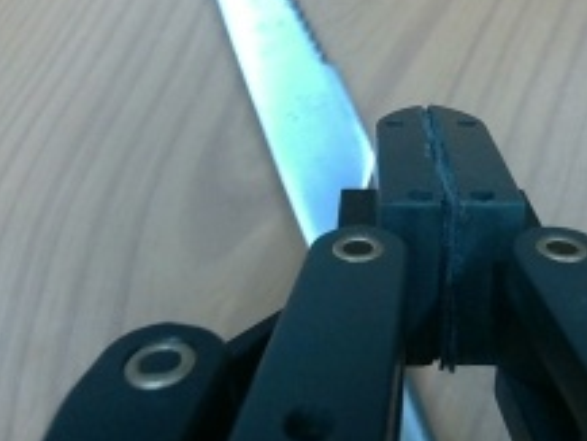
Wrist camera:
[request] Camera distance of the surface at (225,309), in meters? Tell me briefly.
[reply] About 0.136m.
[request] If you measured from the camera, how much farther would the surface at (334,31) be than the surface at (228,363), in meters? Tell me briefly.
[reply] 0.078m behind.
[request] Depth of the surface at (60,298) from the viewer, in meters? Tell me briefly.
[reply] The depth is 0.140m.
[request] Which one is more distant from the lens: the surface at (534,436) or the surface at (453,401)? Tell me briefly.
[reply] The surface at (453,401), by depth.
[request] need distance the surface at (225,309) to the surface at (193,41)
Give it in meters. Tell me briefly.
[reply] Estimated: 0.065m.
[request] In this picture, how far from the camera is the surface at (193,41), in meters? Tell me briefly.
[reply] About 0.146m.
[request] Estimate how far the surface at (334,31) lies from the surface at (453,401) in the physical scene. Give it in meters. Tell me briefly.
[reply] They're about 0.092m apart.
